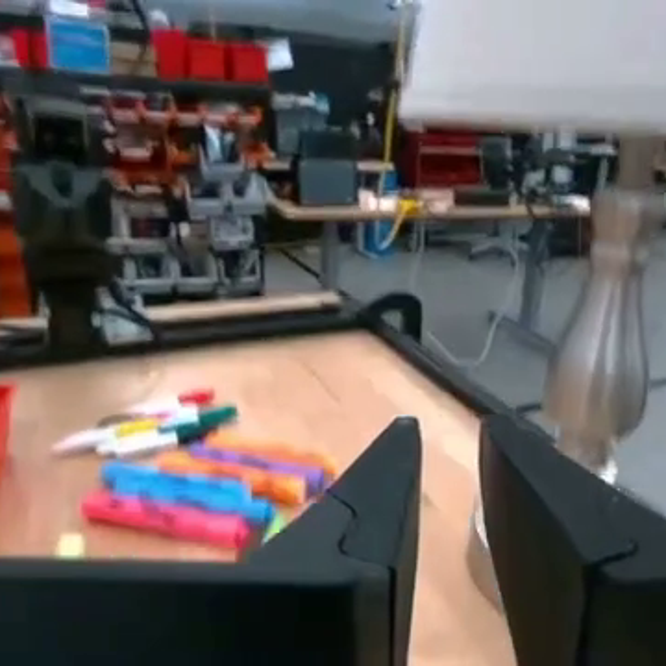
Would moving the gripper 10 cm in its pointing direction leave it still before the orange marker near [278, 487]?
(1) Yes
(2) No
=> 1
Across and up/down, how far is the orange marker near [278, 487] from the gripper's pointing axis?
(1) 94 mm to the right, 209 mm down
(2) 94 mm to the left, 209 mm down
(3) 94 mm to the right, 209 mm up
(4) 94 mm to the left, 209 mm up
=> 2
